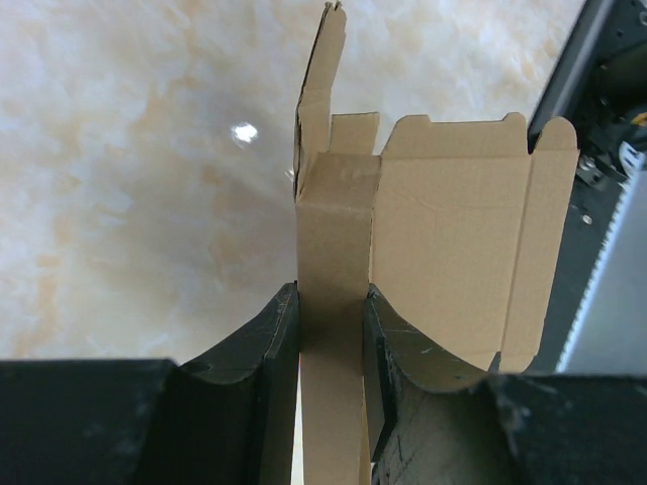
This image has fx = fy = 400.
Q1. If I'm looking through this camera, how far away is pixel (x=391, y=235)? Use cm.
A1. 21.0

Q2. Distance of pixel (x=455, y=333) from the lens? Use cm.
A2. 23.7

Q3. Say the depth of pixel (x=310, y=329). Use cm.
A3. 13.3

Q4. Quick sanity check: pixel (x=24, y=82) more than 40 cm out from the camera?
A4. Nope

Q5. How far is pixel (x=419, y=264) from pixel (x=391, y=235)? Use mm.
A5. 23

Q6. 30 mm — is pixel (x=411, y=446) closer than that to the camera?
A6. Nope

